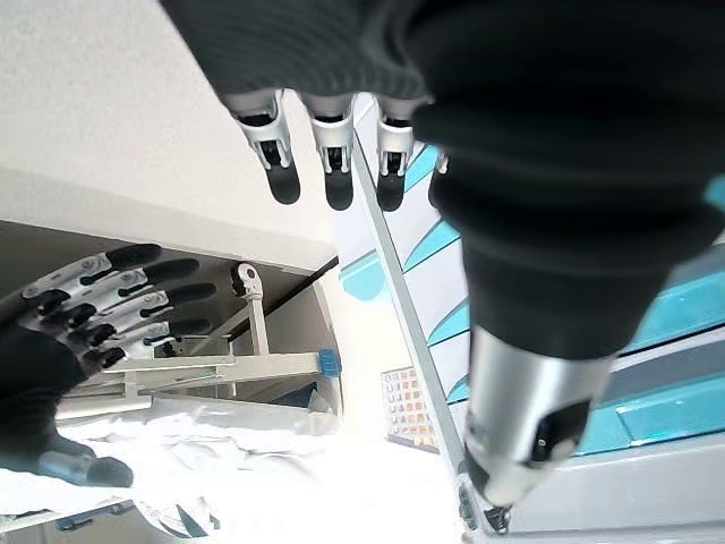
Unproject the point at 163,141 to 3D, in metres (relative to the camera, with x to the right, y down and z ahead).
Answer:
(-0.456, -0.358, 0.836)

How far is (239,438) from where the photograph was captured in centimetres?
106.0

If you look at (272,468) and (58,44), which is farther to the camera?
(272,468)

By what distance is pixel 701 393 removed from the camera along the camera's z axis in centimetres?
25.9

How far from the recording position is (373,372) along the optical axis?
1329mm

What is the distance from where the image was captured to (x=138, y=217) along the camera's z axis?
40.86 inches

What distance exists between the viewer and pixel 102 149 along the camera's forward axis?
812 mm

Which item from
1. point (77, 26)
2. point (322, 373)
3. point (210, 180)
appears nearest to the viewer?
point (77, 26)

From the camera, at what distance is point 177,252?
48.70 inches

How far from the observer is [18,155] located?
0.772m

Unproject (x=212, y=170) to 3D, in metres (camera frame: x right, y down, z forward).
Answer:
(-0.390, -0.331, 0.952)

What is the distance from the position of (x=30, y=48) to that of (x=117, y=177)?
318 mm

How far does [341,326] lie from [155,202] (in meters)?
0.825

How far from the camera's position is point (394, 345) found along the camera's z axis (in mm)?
1278

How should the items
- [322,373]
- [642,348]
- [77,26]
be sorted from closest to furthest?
[642,348] < [77,26] < [322,373]

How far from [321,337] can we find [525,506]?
130.0 centimetres

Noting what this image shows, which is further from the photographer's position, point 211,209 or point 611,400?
point 211,209

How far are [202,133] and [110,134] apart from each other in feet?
0.625

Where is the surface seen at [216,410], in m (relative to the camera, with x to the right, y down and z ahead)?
(-0.416, 0.355, 1.036)

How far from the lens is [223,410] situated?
3.445 ft

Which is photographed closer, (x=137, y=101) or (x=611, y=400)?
(x=611, y=400)

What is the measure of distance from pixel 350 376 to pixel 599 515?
1.150 meters

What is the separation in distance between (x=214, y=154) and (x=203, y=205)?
0.203 metres
